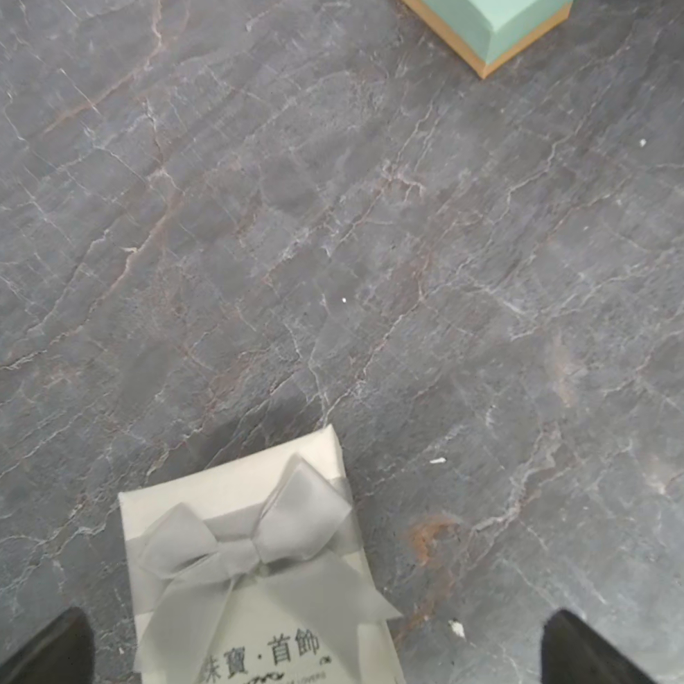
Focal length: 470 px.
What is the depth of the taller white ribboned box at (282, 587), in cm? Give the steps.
Actual size ≈ 7.1 cm
Edges: (136, 629), (367, 563)
Apparent size = sqrt((367 - 136)^2 + (629 - 563)^2) = 240 px
Depth = focal length * actual size / apparent size = 470 * 7.1 / 240 = 13.9 cm
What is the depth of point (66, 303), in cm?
22.1
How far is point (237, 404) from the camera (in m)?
0.194
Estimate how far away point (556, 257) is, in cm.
18.7
